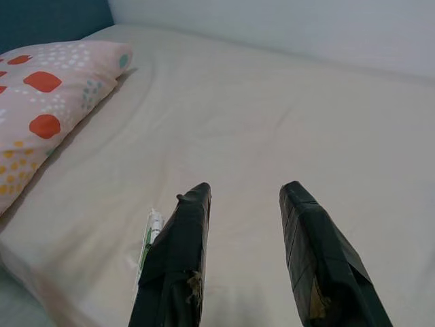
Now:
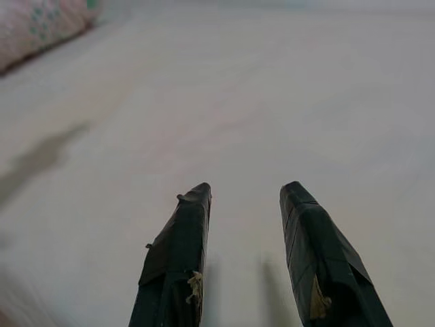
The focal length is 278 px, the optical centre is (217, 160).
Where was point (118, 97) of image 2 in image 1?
[161, 193]
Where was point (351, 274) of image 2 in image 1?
on the gripper
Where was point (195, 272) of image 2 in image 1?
on the gripper
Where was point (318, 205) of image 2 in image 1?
on the gripper
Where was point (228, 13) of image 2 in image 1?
[242, 65]
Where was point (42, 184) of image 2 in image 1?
[124, 288]
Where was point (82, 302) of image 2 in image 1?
out of view
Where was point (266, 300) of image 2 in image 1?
out of view
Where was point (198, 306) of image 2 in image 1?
on the gripper
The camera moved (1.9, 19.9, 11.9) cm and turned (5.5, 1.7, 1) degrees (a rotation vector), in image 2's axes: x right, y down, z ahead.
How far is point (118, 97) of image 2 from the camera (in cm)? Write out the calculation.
In image 1: (161, 193)
Lens distortion: small
Corrected for the turn = (161, 193) rotated by (-5.5, -1.7, -1) degrees = (152, 222)
Shift in y = 222 - 97 = 125 px
Pixels from centre = 222 - 160 = 62 px
Depth = (focal length * move down - pixels from centre * move ahead) / shift = (278 * 19.9 - 62 * 11.9) / 125 = (5532.2 - 737.8) / 125 = 4794.4 / 125 = 38.4 cm
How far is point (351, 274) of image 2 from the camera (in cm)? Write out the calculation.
In image 1: it moves with the camera, so can't triangulate
Estimated depth ≈ 6.3 cm
